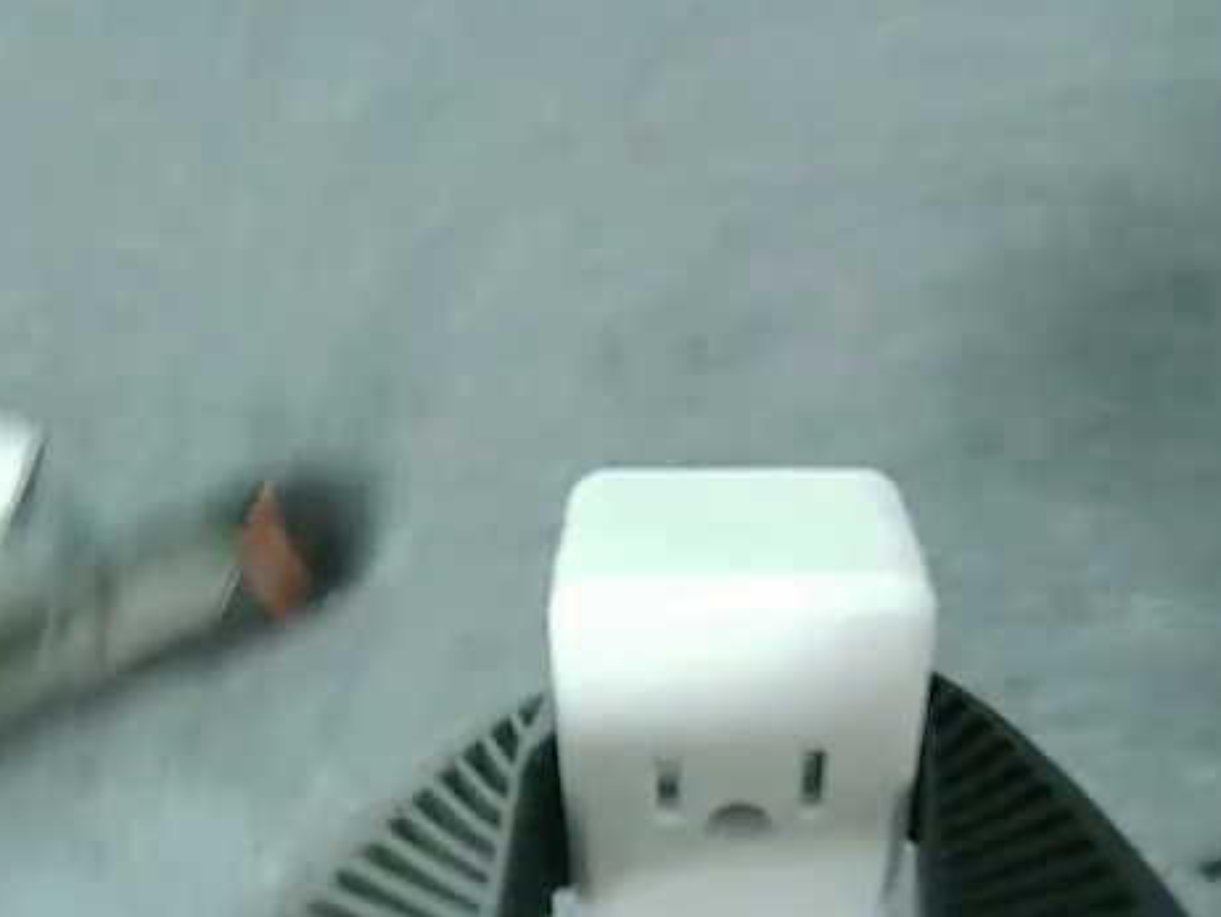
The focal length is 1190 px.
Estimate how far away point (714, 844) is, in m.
0.11
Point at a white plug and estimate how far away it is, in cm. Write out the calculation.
Position in the image: (741, 614)
Endpoints: (558, 747), (918, 747)
Apparent size = 918 - 558 = 360 px
Actual size ≈ 3.2 cm
Depth = focal length × actual size / apparent size = 1190 × 3.2 / 360 = 10.6 cm
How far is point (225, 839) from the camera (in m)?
0.31
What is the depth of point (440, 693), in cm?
30.8
